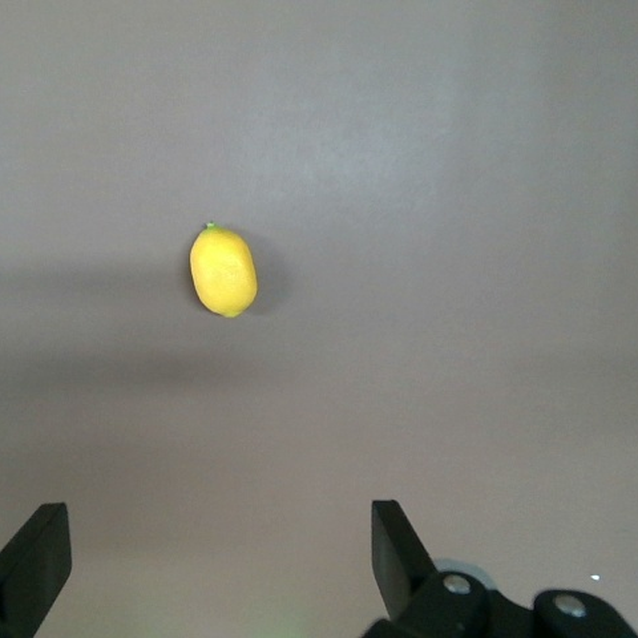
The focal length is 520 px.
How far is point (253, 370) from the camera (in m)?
0.55
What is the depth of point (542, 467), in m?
0.57
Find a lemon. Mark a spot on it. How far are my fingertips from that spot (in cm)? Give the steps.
Where the fingertips would meet: at (222, 508), depth ≈ 16.4 cm
Lemon: at (221, 258), depth ≈ 46.7 cm
Ahead = object depth - fingertip depth = 46.7 - 16.4 = 30.3 cm
Right of the fingertips ≈ -2.1 cm
Down from the fingertips ≈ -11.6 cm
Total distance = √(ahead² + right² + down²) = √(30.3² + (-2.1)² + (-11.6)²) = 32.5 cm
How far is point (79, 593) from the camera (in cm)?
60.6
